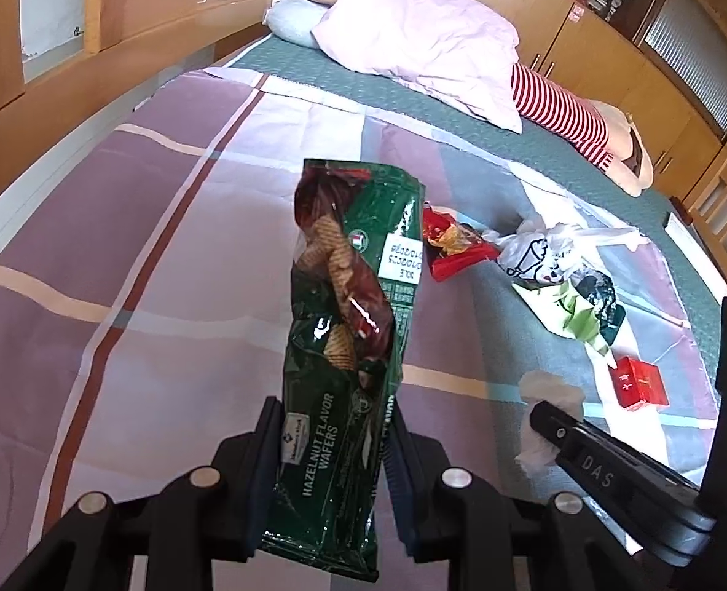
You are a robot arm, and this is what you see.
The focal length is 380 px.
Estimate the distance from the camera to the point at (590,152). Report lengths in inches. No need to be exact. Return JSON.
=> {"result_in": 36}
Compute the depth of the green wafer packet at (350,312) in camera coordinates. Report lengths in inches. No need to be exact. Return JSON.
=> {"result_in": 4}
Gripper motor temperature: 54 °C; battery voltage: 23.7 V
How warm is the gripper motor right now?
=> The gripper motor is at 54 °C.
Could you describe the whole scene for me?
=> A black gripper holds a green wafer packet over a bed covered with a striped and checked cloth in purple, white and blue. Crumpled wrappers, a small red box and a wad of white material lie on the right side of the bed. Pale pillows, a red-and-white striped item and wooden cabinets are visible toward the back.
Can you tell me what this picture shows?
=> A black robotic gripper is holding up a green snack packet above a bed strewn with wrappers and other small items.
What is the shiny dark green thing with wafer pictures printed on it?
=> It's a packet for hazelnut flavor wafers.
